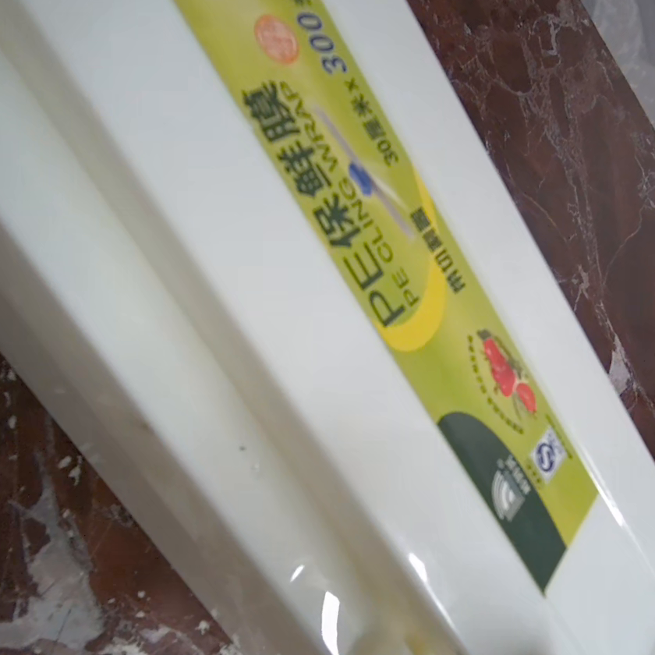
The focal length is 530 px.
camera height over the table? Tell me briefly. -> The camera is 16.7 centimeters above the table.
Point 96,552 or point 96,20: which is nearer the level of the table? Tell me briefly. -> Of point 96,552 and point 96,20, point 96,552 is lower.
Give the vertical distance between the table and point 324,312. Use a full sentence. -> Relative to the table, the height of point 324,312 is 9.7 centimeters.
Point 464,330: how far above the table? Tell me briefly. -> Point 464,330 is 9.7 centimeters above the table.
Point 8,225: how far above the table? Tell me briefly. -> Measured up from the table, point 8,225 is at 7.8 centimeters.
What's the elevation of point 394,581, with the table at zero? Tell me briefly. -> Measured up from the table, point 394,581 is at 9.5 centimeters.
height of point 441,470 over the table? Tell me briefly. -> Point 441,470 is 9.8 centimeters above the table.
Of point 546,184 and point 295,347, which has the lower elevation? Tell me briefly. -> The one that's lower is point 546,184.
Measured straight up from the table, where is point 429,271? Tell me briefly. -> Measured up from the table, point 429,271 is at 9.6 centimeters.
